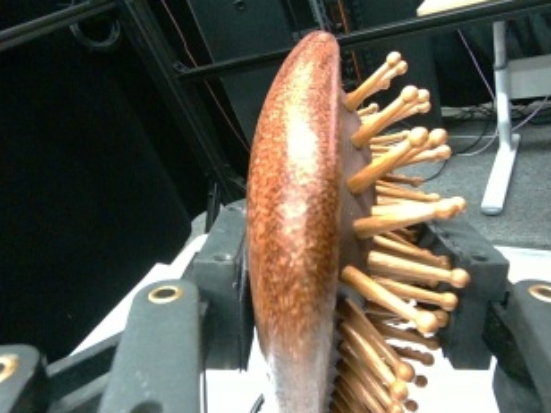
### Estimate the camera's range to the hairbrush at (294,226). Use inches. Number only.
2.5

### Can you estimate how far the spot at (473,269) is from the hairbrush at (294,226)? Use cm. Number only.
3.8

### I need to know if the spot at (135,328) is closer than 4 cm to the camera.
No.

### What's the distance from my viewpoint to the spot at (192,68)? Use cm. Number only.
134.2

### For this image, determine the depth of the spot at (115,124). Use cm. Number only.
137.3

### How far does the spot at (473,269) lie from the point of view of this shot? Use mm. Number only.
73

